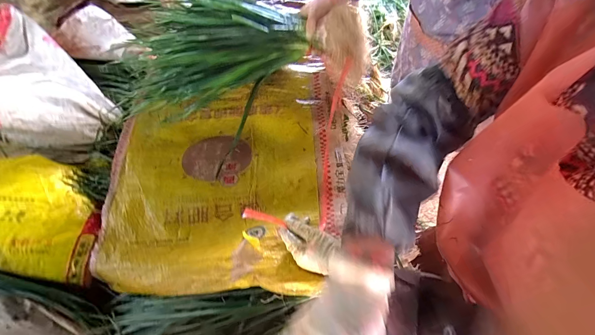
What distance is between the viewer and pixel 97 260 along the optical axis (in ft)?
1.853

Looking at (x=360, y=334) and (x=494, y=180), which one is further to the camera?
(x=494, y=180)

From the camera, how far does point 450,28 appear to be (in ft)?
1.841

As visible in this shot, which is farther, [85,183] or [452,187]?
[85,183]

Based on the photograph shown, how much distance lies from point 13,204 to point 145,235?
0.977ft

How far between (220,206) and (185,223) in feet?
0.254

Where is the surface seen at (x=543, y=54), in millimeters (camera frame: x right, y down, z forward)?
(199, -92, 232)

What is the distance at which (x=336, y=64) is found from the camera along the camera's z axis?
0.685 m

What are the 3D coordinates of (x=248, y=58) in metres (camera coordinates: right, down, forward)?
(-0.114, -0.257, 0.673)

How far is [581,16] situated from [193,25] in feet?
2.148

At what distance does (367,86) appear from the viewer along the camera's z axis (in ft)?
3.052

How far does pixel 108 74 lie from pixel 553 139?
3.104 feet

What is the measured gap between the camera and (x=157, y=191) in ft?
2.012

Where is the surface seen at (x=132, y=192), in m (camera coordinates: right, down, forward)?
(-0.362, 0.055, 0.629)

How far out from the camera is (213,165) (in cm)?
64.7

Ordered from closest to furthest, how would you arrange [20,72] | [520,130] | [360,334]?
[520,130]
[360,334]
[20,72]

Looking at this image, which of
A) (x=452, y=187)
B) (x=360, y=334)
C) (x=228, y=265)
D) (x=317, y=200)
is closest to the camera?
(x=360, y=334)

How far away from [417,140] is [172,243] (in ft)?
1.605

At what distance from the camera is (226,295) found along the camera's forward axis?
0.471 meters

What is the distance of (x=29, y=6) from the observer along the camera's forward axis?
3.016 ft

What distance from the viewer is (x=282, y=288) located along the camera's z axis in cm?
45.2

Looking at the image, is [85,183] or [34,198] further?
[85,183]

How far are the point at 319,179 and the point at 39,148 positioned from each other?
70.8 cm
